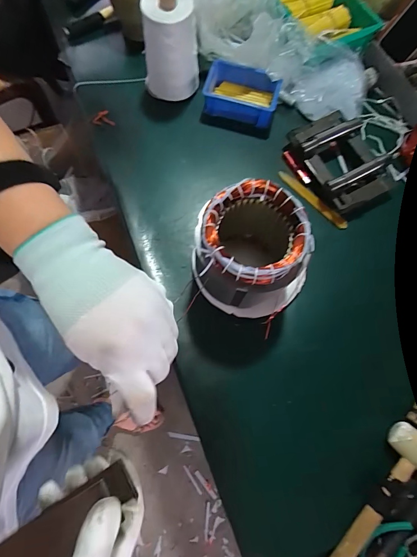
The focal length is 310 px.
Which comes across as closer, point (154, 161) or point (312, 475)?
point (312, 475)

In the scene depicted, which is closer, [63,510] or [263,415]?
[63,510]

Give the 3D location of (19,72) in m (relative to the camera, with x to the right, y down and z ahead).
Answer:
(-0.617, -0.670, 1.026)

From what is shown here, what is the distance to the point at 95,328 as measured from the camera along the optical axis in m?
0.213

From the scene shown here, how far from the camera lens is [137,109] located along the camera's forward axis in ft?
2.123

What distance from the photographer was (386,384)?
58.5 cm

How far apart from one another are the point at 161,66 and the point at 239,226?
35.4cm

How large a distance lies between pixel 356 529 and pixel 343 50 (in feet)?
2.745

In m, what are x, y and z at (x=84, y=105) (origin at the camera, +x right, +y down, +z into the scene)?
(-0.266, -0.369, 0.672)

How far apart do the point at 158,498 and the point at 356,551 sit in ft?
2.899

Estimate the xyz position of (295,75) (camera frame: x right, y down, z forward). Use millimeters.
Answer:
(174, -406, 630)

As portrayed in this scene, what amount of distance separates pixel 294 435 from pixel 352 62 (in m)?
0.757

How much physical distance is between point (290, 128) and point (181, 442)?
1079 mm

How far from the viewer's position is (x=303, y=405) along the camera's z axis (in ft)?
2.032

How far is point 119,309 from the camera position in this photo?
220mm

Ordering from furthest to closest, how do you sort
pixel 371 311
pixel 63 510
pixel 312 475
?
pixel 371 311
pixel 312 475
pixel 63 510

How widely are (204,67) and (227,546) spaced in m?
1.429

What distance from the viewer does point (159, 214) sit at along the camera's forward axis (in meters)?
0.589

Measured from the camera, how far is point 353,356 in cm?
61.9

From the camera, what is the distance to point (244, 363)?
20.79 inches

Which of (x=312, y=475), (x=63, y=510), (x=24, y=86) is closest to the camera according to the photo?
(x=63, y=510)

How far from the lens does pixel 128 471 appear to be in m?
0.264
